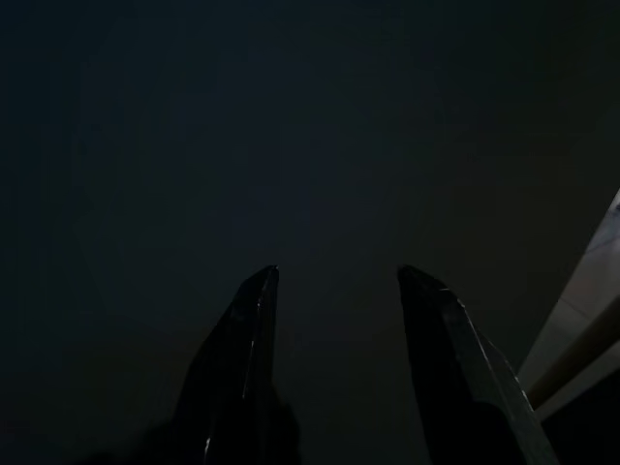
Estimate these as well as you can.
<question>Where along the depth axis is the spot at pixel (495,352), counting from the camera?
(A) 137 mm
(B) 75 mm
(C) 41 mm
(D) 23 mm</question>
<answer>(B)</answer>
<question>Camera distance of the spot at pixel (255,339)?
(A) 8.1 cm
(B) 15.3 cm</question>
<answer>(A)</answer>
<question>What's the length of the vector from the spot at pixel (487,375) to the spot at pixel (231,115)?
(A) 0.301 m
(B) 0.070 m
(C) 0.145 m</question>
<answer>(C)</answer>
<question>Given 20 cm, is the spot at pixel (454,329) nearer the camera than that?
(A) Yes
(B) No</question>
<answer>(A)</answer>
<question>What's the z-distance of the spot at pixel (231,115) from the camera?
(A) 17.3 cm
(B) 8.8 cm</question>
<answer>(A)</answer>
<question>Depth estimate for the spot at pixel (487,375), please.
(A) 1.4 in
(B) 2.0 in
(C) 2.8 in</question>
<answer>(C)</answer>
